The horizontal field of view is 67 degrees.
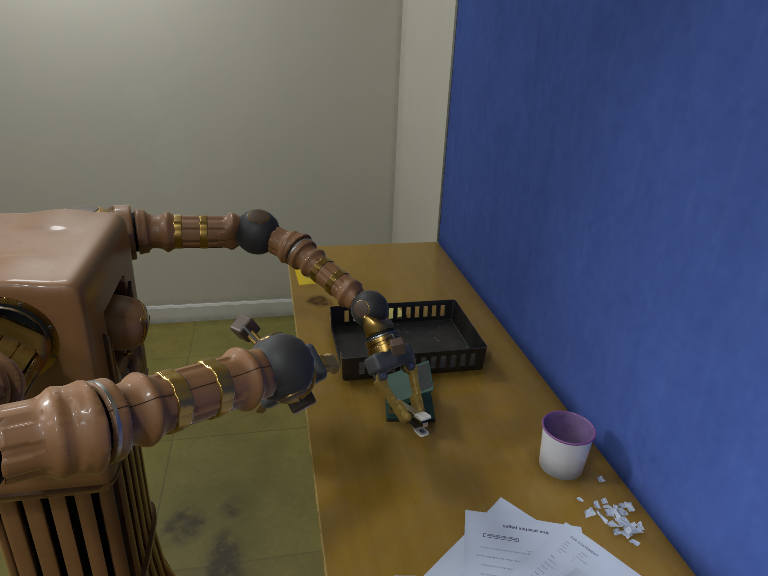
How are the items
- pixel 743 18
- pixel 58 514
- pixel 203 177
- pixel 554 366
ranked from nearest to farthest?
pixel 743 18 → pixel 58 514 → pixel 554 366 → pixel 203 177

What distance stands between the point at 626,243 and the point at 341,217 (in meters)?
2.095

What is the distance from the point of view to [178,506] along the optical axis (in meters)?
1.923

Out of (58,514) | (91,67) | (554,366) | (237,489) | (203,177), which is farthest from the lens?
(203,177)

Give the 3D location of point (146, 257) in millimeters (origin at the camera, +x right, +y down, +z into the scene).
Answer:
(-1187, -152, 2878)

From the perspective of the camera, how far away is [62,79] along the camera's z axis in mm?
2475

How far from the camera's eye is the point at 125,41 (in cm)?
246.0

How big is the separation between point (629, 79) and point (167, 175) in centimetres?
227.4

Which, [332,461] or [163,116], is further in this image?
[163,116]

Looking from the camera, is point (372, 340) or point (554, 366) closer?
point (372, 340)

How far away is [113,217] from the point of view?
0.979 meters

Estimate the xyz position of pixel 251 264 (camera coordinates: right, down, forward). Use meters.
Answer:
(-0.691, -0.123, 3.001)

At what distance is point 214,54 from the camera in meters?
2.548

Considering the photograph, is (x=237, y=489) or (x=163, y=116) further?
(x=163, y=116)

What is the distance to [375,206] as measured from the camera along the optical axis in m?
2.998

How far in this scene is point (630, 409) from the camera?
102.9cm

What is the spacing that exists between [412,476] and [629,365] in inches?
17.22

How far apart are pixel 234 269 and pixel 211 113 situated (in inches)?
30.98

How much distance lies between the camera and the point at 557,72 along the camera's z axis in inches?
48.07

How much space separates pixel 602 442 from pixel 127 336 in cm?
88.8

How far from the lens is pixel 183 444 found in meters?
2.196

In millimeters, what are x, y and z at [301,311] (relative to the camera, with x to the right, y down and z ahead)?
(-231, 66, 1612)

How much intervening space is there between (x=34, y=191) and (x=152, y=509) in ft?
6.633
